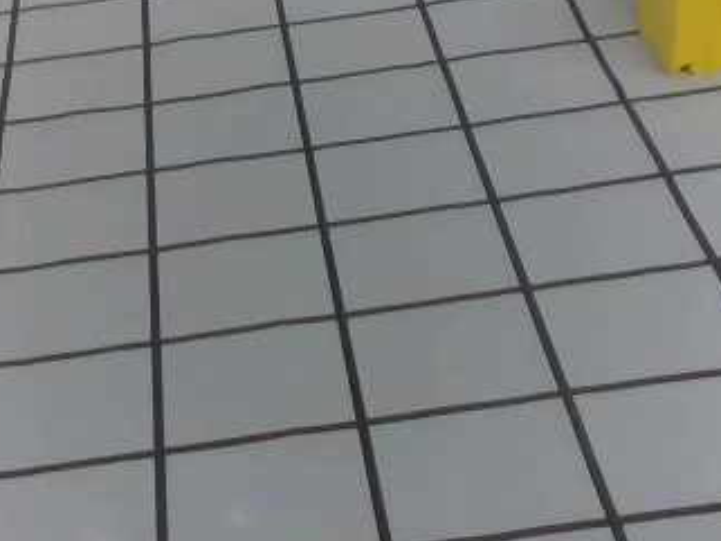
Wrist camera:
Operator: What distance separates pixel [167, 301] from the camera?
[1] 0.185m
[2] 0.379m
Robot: 2
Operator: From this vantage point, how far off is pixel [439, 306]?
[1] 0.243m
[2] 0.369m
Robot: 2
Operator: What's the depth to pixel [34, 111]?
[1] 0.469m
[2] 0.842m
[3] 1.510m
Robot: 1
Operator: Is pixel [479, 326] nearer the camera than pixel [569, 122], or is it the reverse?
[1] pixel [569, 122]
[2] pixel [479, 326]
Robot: 2
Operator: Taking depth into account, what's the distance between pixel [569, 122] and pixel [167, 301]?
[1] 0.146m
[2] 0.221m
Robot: 1
